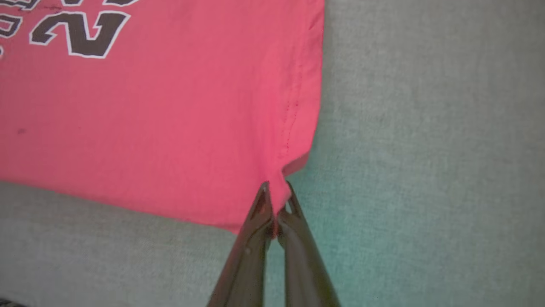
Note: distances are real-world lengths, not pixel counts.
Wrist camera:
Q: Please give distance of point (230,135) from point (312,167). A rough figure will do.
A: 6 centimeters
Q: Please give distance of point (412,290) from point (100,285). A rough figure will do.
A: 21 centimeters
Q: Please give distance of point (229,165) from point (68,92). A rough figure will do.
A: 13 centimeters
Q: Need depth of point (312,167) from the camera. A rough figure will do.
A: 14 centimeters
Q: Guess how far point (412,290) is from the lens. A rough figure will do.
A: 13 centimeters
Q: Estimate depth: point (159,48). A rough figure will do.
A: 15 centimeters
